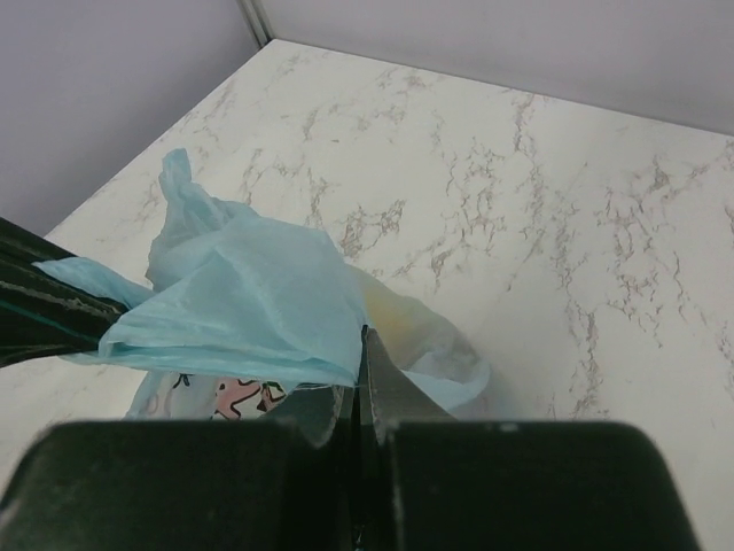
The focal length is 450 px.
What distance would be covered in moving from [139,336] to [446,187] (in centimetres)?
43.8

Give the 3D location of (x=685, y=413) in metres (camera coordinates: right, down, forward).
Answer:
(0.236, 0.101, 0.327)

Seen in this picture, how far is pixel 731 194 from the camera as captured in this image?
1.365 feet

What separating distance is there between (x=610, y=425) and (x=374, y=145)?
56.5 cm

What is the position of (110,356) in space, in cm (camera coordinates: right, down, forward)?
(-6.1, 1.9, 10.7)

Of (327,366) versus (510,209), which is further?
(510,209)

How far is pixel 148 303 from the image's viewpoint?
0.355 ft

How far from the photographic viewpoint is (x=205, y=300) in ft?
0.35

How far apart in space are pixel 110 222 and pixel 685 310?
670mm

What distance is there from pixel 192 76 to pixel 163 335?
31.30 inches

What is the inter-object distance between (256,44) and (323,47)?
6.64 inches

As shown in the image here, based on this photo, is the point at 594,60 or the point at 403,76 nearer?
the point at 594,60

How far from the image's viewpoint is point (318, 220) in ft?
1.71

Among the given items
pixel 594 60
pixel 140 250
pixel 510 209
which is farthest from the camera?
pixel 140 250

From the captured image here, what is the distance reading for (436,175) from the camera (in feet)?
1.70

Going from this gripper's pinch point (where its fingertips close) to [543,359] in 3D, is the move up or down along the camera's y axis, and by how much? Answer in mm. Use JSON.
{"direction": "down", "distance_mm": 49}

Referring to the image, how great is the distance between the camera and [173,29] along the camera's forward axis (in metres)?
0.71

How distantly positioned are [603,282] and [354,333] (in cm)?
35.0

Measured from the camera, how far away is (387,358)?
0.12 meters

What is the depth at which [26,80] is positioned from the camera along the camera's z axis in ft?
1.95

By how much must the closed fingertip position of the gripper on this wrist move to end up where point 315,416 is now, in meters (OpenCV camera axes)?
(-0.007, 0.004, -0.071)

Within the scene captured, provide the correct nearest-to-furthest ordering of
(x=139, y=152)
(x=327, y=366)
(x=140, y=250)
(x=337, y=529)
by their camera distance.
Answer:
1. (x=337, y=529)
2. (x=327, y=366)
3. (x=140, y=250)
4. (x=139, y=152)

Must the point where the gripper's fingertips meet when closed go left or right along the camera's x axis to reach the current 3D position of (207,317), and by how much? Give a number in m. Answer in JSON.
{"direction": "left", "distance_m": 0.035}

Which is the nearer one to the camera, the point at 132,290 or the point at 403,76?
the point at 132,290

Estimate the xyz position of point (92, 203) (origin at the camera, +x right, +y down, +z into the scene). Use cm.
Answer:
(-39.6, -10.6, 64.6)

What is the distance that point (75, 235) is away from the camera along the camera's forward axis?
2.010 ft

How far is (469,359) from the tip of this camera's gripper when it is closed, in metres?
0.25
